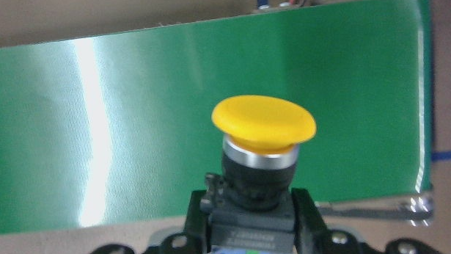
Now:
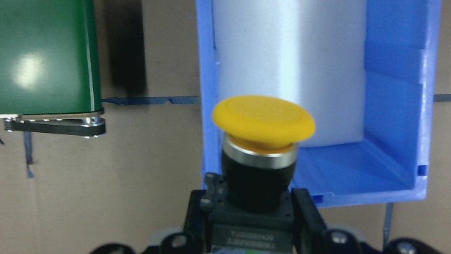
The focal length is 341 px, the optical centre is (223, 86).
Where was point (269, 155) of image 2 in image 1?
moved
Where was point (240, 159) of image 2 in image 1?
moved
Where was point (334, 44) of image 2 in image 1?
out of view
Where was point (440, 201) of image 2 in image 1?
out of view
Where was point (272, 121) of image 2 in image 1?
moved
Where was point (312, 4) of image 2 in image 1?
out of view
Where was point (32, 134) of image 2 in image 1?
hidden
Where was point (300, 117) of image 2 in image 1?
moved
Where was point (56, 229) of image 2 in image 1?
out of view
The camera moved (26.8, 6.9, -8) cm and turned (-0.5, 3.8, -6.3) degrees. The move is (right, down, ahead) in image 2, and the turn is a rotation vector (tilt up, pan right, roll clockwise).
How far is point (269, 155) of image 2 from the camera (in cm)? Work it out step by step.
Same point in image 1: it moved, so can't triangulate
Estimated depth ≈ 13.2 cm
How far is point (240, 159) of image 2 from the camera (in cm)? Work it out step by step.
Same point in image 1: it moved, so can't triangulate
Estimated depth ≈ 13.3 cm
